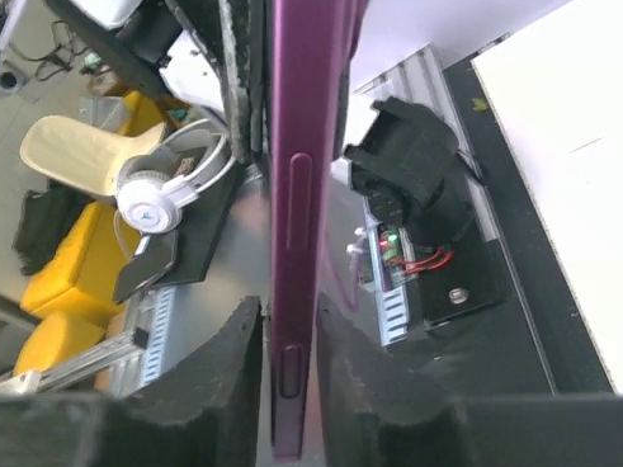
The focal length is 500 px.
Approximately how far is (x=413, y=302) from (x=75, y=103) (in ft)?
10.278

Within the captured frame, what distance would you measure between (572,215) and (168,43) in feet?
1.228

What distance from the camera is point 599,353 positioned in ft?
1.166

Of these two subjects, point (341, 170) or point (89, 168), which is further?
point (89, 168)

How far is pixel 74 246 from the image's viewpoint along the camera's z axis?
2.333 m

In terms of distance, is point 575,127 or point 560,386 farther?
point 575,127

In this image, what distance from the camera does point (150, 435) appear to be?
0.135 ft

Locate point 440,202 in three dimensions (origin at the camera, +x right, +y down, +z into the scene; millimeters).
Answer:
(112, -27, 436)

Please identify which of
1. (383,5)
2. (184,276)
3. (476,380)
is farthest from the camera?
(184,276)

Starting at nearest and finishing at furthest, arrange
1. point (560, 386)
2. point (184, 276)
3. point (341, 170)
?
point (560, 386)
point (341, 170)
point (184, 276)

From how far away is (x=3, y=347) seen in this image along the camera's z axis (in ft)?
7.924

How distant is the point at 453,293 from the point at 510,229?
82mm

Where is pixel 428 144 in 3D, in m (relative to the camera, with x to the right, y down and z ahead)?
(0.091, -0.070, 0.393)

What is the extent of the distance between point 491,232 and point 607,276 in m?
0.103

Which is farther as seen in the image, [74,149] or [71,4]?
[74,149]

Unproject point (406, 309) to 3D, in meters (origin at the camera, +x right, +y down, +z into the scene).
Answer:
(0.090, 0.071, 0.469)

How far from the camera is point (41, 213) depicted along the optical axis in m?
2.466

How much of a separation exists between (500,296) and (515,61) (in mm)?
301

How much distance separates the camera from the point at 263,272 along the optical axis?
640mm

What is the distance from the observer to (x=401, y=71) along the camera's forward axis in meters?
0.693

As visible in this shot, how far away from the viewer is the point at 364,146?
1.297 feet

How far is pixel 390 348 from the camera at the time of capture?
455 mm

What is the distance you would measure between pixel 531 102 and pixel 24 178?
9.068ft
